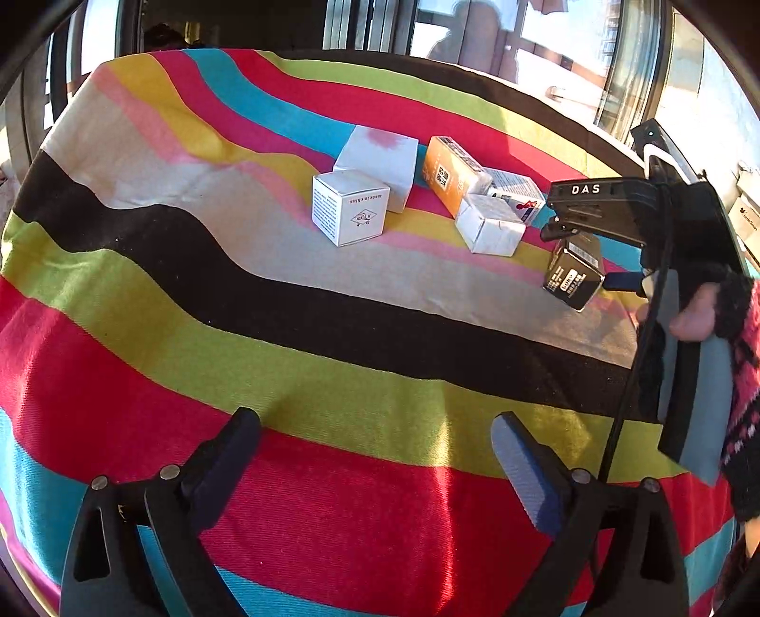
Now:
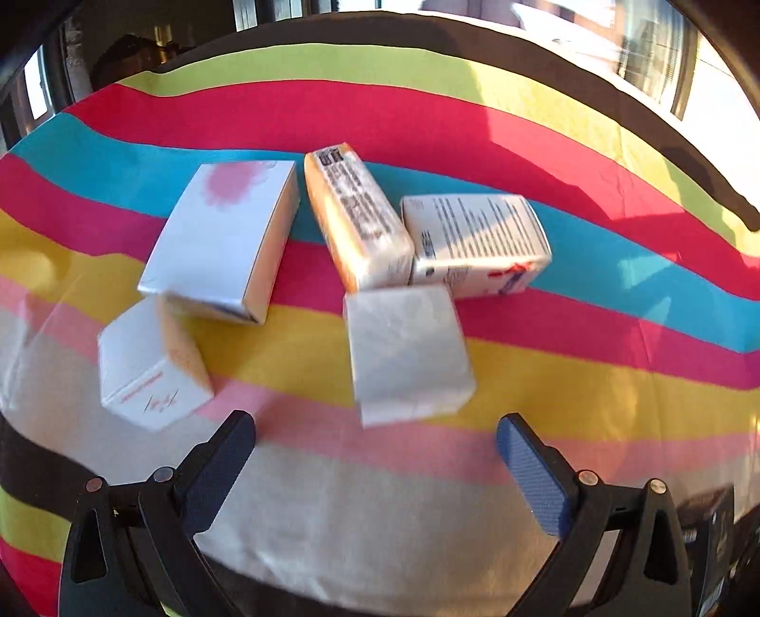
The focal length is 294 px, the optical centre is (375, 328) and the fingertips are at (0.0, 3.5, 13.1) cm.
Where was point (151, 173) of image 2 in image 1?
[296, 120]
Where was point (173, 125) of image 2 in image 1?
[308, 97]
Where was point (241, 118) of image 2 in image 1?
[364, 109]
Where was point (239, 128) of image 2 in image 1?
[362, 115]
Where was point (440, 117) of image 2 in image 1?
[483, 137]
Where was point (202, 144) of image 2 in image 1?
[337, 116]
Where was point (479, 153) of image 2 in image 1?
[503, 159]
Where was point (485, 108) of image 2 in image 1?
[507, 135]
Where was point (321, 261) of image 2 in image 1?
[427, 194]
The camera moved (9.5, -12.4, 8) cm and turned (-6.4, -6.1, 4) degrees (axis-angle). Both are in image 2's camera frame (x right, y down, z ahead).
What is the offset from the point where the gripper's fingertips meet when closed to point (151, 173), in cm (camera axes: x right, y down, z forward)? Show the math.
In image 1: (296, 120)
Lens distortion: too large to triangulate
Depth by eye ≈ 15.0 cm
Right of the camera ≈ -17.0 cm
Down from the camera ≈ -11.8 cm
From the fingertips = (right, down, depth) - fingertips = (-17.0, -11.8, 15.0) - (0.0, 3.5, 13.1) = (-17.0, -15.3, 1.9) cm
Between the fingers? no
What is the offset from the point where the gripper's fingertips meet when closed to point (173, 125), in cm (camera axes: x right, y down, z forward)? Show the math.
In image 1: (308, 97)
Lens distortion: too large to triangulate
Depth by eye ≈ 15.6 cm
Right of the camera ≈ -16.9 cm
Down from the camera ≈ -17.1 cm
From the fingertips = (right, down, depth) - fingertips = (-16.9, -17.1, 15.6) - (0.0, 3.5, 13.1) = (-16.9, -20.6, 2.5) cm
Between the fingers? no
